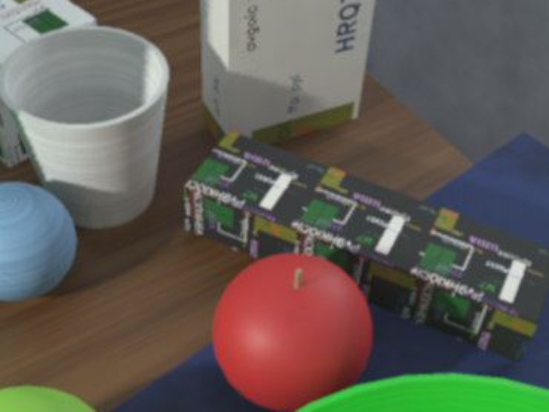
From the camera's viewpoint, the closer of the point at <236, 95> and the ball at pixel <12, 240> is the ball at pixel <12, 240>.
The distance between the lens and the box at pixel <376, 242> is 404 millimeters.
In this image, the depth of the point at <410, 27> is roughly 998 millimeters.
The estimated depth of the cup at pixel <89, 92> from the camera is 460 millimeters.
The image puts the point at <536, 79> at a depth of 857 millimeters.
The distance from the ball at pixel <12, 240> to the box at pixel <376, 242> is 169 millimeters.
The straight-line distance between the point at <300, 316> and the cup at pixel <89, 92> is 197 millimeters.
